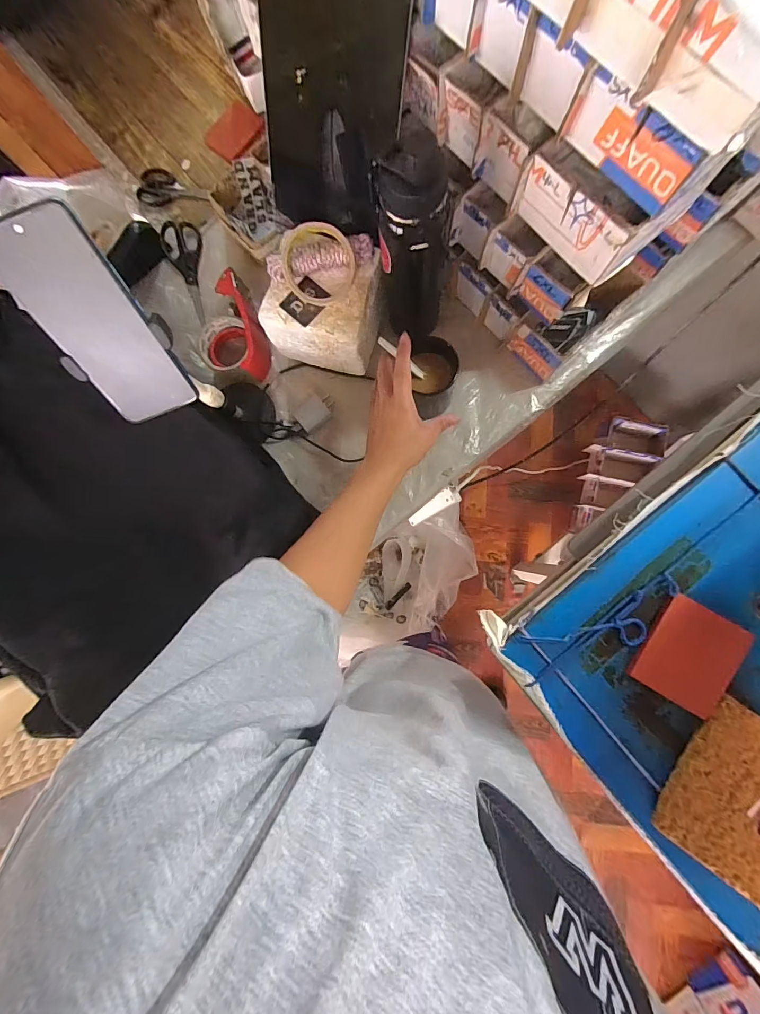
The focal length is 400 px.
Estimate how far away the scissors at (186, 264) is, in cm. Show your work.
Edges: (165, 220), (202, 322)
Real size across the view ~ 18.0 cm
Size in the image = sqrt((202 - 165)**2 + (322 - 220)**2) = 109 px
Depth = focal length * real size / size in the image = 400 * 18.0 / 109 = 66.1 cm
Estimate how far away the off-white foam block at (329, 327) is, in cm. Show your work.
Edges: (364, 262), (364, 376)
Real size across the view ~ 16.4 cm
Size in the image = 376 - 262 = 114 px
Depth = focal length * real size / size in the image = 400 * 16.4 / 114 = 57.5 cm
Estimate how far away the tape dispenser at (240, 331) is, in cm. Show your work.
Edges: (229, 268), (229, 375)
Real size across the view ~ 16.8 cm
Size in the image = 375 - 268 = 107 px
Depth = focal length * real size / size in the image = 400 * 16.8 / 107 = 62.8 cm
